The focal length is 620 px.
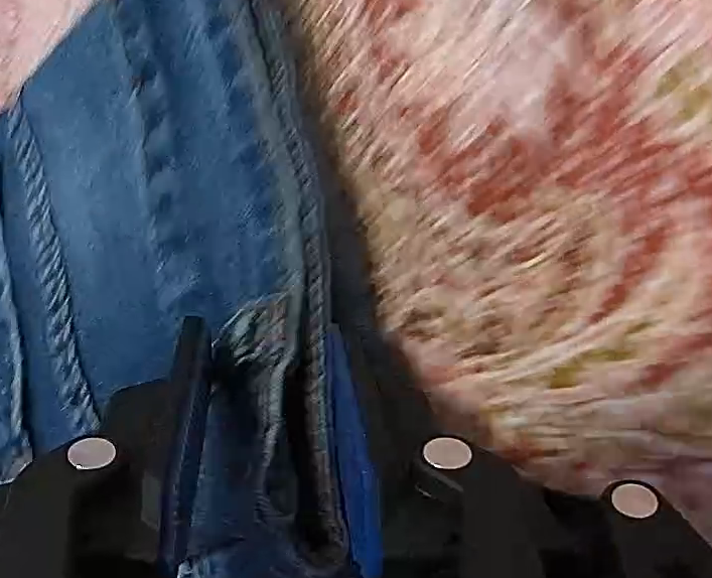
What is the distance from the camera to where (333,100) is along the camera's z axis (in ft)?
0.54

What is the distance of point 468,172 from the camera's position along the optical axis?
0.14 meters

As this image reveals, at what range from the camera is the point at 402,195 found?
0.481ft

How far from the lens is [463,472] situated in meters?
0.08

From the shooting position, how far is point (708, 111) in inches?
4.24

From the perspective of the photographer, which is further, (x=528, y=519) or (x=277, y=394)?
(x=277, y=394)

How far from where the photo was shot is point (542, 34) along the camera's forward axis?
0.13 m

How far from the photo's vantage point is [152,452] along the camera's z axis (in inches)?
3.36

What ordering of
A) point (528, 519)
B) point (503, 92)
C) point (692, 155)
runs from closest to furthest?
point (528, 519), point (692, 155), point (503, 92)

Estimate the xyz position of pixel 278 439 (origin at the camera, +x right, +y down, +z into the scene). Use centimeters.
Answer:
(-1.5, 3.1, 12.4)

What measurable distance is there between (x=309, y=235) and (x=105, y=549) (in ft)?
0.26

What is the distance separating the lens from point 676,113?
112 mm

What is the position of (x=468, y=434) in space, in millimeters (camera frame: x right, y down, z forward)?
(24, 31, 127)

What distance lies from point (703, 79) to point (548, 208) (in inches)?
1.72

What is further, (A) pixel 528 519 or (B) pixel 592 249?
(B) pixel 592 249

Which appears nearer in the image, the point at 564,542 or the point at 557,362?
the point at 564,542

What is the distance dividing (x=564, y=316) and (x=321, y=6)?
0.382 ft

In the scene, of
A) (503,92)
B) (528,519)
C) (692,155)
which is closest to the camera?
(528,519)

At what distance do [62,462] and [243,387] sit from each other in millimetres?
55

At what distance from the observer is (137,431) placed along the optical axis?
0.295 ft

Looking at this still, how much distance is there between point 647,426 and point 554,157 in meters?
0.06

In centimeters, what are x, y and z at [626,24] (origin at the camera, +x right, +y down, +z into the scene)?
(6.2, -5.5, 11.9)

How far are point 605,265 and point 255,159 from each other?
3.19 inches
